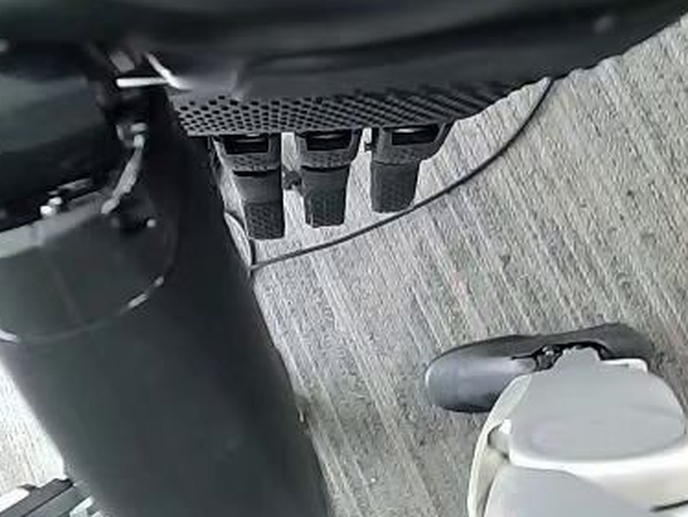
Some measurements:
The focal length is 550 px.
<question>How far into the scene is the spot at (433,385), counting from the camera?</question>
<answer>About 62.8cm.</answer>
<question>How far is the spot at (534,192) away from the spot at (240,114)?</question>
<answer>My estimate is 56.7cm.</answer>
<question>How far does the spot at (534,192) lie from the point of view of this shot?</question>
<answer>Around 60.8cm.</answer>
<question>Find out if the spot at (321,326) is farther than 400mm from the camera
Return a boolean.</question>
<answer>true</answer>
